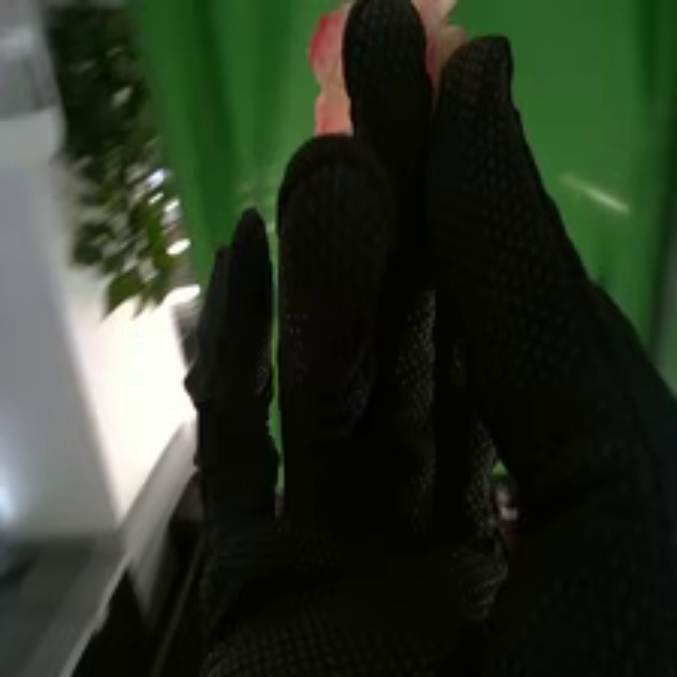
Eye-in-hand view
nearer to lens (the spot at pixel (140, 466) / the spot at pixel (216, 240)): the spot at pixel (216, 240)
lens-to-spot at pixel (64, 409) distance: 254 cm
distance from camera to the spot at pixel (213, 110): 120 cm
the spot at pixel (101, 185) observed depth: 247 cm
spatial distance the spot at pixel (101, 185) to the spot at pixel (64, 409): 98 cm
